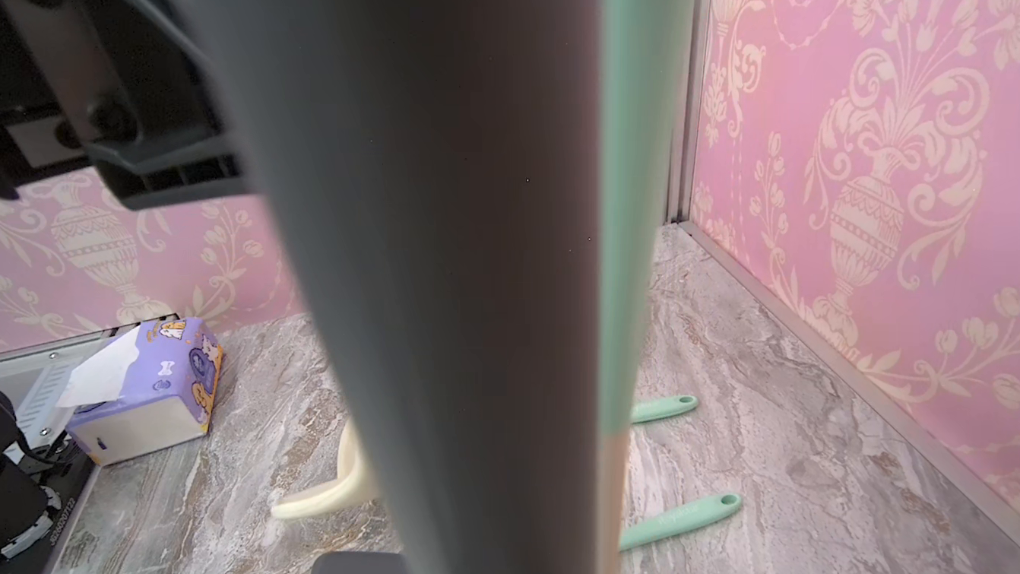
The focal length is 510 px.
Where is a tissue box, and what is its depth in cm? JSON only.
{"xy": [163, 360], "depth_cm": 50.5}
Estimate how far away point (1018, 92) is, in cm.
32.7
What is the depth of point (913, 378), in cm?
45.4
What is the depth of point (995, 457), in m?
0.397
